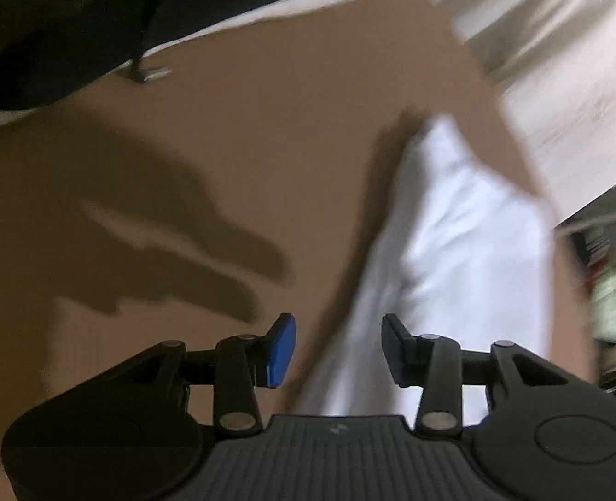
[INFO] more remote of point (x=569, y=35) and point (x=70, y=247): point (x=569, y=35)
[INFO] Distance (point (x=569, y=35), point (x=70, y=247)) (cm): 84.0
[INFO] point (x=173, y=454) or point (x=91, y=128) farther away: point (x=91, y=128)
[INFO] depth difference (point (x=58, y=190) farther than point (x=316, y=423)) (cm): 6.0
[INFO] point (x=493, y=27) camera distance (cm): 53.8
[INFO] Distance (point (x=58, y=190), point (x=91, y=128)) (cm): 3.4
